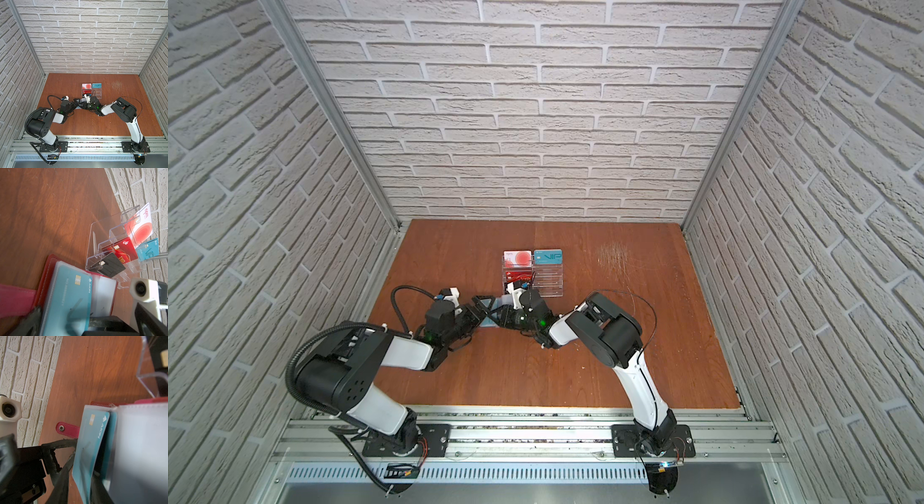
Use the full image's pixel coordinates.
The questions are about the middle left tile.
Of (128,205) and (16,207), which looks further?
(128,205)

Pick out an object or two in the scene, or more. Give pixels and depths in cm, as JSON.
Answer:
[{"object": "black card", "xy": [111, 265], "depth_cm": 18.9}, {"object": "teal credit card", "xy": [70, 291], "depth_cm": 10.6}, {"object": "red card holder", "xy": [50, 269], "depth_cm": 11.6}, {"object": "red VIP card", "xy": [123, 250], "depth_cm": 18.7}]

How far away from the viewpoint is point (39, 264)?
10.7 centimetres

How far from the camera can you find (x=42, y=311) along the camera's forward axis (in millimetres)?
92

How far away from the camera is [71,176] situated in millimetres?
182

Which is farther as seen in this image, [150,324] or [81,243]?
[81,243]

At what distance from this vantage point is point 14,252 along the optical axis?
0.091 metres

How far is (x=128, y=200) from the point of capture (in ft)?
1.447

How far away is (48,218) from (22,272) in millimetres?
70

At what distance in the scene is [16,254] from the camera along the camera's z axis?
3.62 inches

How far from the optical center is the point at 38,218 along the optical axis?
0.380 ft

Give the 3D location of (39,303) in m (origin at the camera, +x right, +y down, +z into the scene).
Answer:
(-0.046, 0.050, 0.099)

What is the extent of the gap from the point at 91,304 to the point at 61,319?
4.4 centimetres

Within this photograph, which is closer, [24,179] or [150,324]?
[150,324]

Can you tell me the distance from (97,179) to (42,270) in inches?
11.53

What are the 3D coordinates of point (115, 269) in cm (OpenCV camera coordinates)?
(6.8, 3.7, 20.2)

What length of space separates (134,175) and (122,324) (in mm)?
461

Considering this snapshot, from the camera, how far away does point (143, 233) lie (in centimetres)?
20.7
